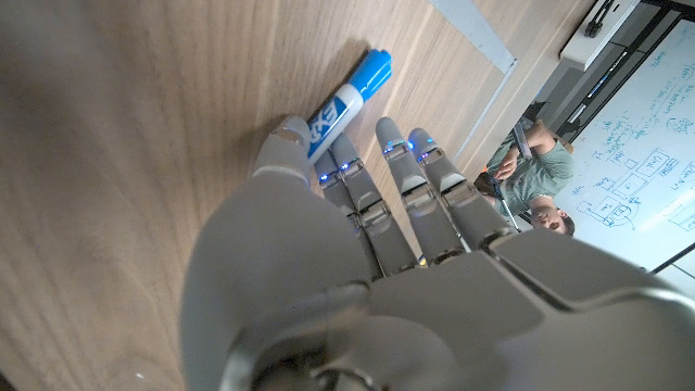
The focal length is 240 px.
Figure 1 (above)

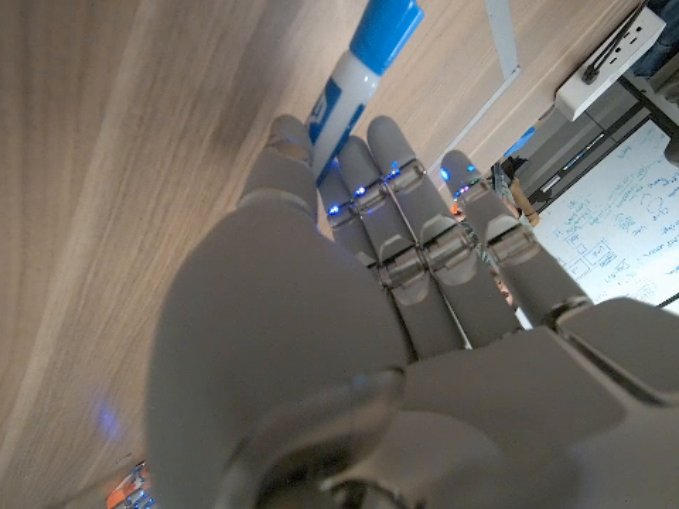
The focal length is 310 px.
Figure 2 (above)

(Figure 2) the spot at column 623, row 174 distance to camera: 1.63 m
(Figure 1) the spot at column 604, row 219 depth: 1.61 m
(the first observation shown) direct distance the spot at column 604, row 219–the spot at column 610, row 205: 0.09 m
